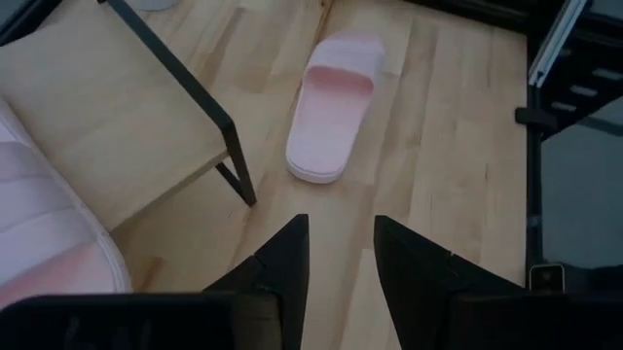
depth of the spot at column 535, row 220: 15.9 inches
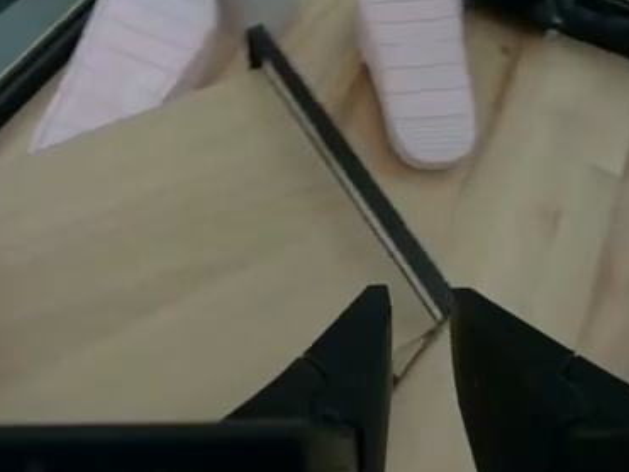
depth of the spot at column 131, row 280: 11.1 inches
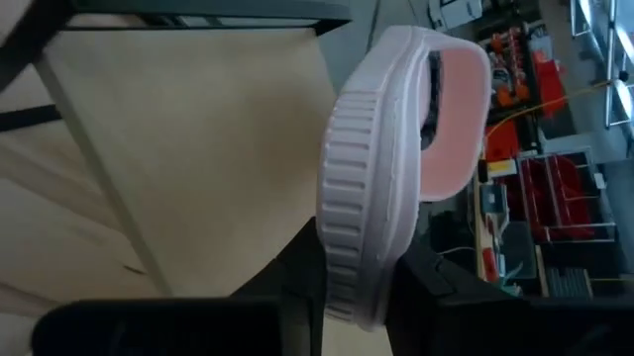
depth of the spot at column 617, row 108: 154.5 inches
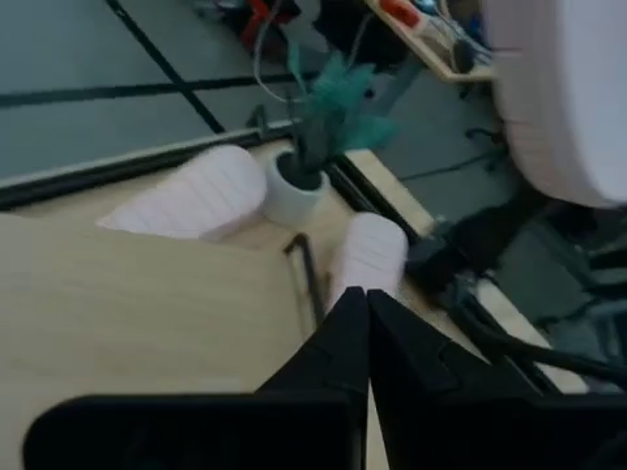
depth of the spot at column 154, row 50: 88.7 inches
